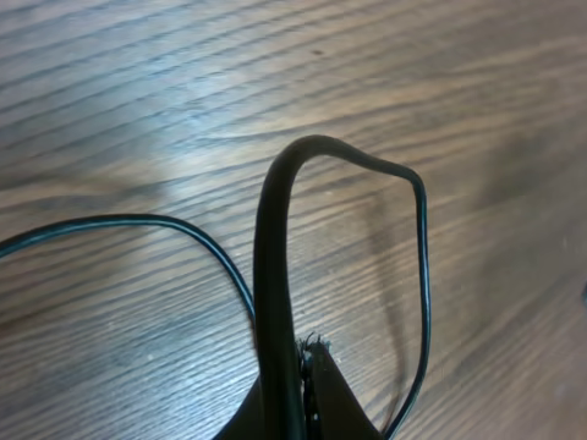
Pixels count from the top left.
Question: Depth estimate for point column 537, row 87, please.
Answer: 25.0 centimetres

Question: Could you estimate how far point column 129, row 262 is from the camera?
Answer: 16.9 centimetres

Question: I'd like the distance from the camera to point column 84, row 292.
Answer: 16.4 centimetres

Question: how much behind point column 250, row 142 is point column 429, row 125
Answer: 3.9 centimetres

Question: Guess how far point column 83, row 227 is from the lens.
Answer: 16.0 centimetres

Question: Measure point column 429, row 125 to point column 83, row 227, straight line.
Answer: 18.0 centimetres

Question: How far away from the viewer does point column 184, row 20 sit?
Answer: 16.5 centimetres

